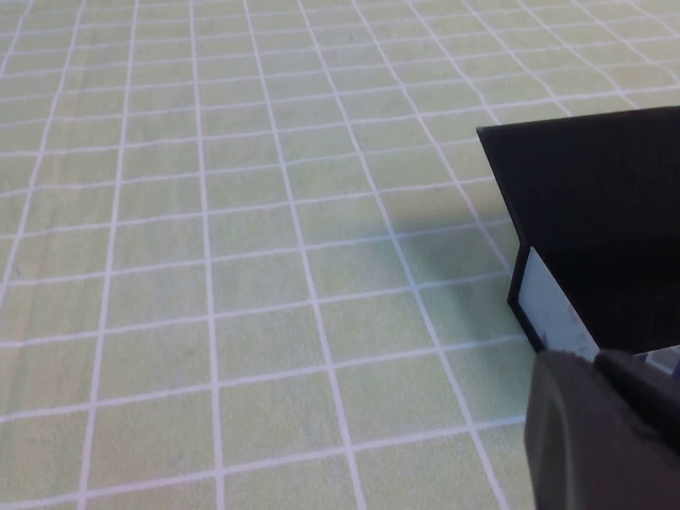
which of the spot at (551, 141) and the spot at (378, 199) does the camera see from farther away Answer: the spot at (378, 199)
which of the spot at (313, 31) and the spot at (64, 95) does the camera see from farther away Answer: the spot at (313, 31)
which of the spot at (109, 352) and the spot at (70, 492) does the camera see from farther away Answer: the spot at (109, 352)
How far is the spot at (313, 31) from the spot at (170, 146) in cm? Answer: 20.0 cm
What's the as-the-crow-flies distance from the spot at (378, 199) to the spot at (109, 352) in cm? Answer: 16.9 cm
What is the direct line distance between the spot at (551, 141) and the spot at (70, 492) in cm? Answer: 23.5 cm
How far into the scene is the spot at (170, 146), counting from the camera in cm? Answer: 41.6 cm
